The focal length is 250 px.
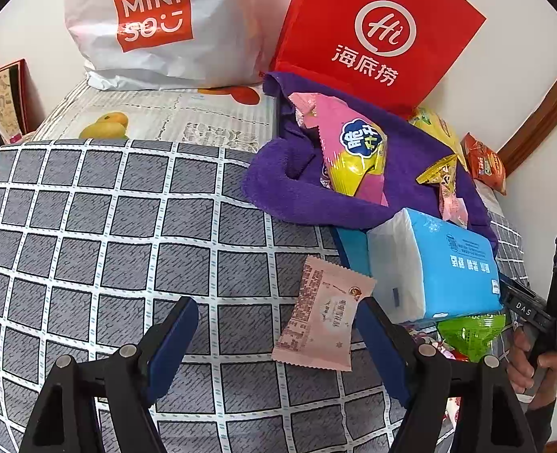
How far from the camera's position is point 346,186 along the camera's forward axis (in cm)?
19.5

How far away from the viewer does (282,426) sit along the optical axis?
0.122m

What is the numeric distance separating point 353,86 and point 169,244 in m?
0.311

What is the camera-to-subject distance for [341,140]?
0.640 ft

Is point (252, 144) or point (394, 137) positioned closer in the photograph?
point (252, 144)

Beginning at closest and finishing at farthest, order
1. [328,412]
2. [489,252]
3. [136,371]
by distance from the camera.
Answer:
[136,371] < [328,412] < [489,252]

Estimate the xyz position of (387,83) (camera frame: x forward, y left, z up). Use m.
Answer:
(0.286, -0.154, 0.204)

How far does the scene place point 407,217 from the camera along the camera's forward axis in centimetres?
17.4

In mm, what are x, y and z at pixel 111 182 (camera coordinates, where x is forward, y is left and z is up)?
(165, 134, 37)

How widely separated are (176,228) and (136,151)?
0.082 metres

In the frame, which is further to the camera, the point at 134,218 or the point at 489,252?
the point at 489,252

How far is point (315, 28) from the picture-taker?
0.231 m

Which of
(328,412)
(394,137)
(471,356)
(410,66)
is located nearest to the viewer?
(328,412)

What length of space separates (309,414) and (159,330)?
0.394 feet

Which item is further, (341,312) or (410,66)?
(410,66)

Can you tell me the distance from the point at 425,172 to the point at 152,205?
326mm

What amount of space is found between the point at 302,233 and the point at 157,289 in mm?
119

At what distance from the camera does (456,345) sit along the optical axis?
173 millimetres

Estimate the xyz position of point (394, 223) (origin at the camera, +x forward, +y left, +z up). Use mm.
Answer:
(186, -94, 3)

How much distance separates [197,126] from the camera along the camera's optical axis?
9.28 inches

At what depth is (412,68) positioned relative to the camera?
25.9cm

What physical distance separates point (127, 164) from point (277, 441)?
0.234m

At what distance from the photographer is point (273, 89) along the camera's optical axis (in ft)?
0.949
